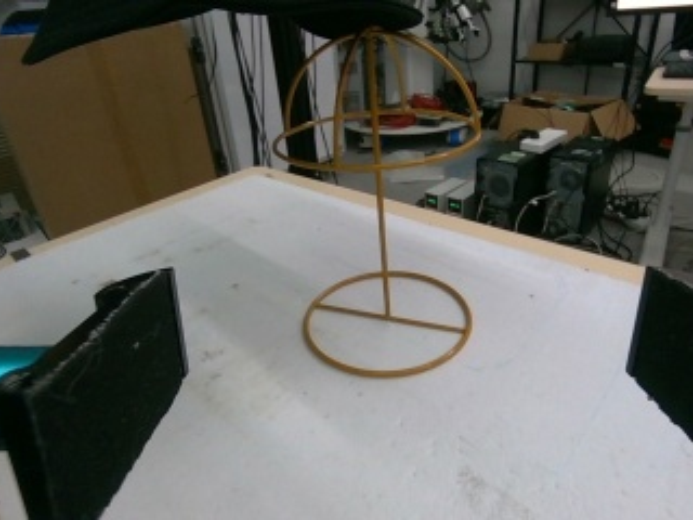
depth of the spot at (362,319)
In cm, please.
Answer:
The depth is 44.5 cm.
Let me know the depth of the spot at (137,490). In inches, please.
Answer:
Depth: 12.1 in.
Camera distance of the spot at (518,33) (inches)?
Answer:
Close to 121.6 in.
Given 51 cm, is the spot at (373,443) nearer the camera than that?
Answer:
yes
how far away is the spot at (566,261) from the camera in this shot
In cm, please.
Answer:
50.0 cm.
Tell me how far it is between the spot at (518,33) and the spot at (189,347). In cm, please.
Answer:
About 334.9 cm, straight-line.
